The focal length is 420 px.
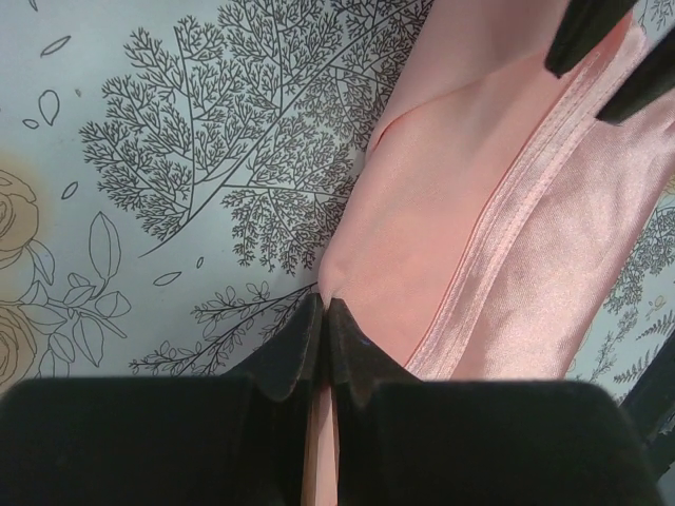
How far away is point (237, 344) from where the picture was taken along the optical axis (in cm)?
14.9

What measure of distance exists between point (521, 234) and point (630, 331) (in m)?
0.136

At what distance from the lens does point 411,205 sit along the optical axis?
15.3cm

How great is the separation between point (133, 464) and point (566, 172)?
202 mm

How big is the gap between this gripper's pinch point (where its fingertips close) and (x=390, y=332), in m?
0.034

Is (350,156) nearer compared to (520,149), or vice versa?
(350,156)

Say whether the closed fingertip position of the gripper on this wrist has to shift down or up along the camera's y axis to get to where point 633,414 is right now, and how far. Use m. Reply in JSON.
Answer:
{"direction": "down", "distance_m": 0.094}

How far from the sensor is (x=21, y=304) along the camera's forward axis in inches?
4.64

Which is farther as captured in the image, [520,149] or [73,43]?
[520,149]

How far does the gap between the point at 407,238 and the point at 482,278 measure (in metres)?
0.047

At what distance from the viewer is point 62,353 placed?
0.126 meters

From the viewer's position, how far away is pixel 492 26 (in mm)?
138

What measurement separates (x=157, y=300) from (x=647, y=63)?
14.5 centimetres

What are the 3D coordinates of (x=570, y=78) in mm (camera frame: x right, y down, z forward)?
(97, -72, 165)

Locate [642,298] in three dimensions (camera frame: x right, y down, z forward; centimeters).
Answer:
(19.2, 2.6, 25.0)

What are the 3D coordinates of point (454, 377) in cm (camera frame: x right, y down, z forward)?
(5.8, 5.6, 19.1)

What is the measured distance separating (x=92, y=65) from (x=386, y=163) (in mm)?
90

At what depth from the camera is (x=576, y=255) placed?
0.203 meters

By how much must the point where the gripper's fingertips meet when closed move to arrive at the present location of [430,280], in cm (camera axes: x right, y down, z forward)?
(4.3, -0.8, 2.0)

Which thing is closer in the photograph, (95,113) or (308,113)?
(95,113)

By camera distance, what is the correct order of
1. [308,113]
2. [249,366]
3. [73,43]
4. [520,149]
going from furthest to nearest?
[520,149] → [308,113] → [73,43] → [249,366]

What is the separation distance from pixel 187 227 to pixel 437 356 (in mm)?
118

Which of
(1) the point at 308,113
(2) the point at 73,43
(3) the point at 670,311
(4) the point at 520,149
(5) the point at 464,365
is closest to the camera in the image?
(2) the point at 73,43

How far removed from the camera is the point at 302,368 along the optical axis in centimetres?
8.3

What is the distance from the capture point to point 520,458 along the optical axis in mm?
30

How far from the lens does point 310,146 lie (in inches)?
5.46

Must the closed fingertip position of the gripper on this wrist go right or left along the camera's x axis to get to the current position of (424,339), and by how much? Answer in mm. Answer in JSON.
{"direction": "right", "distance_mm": 42}
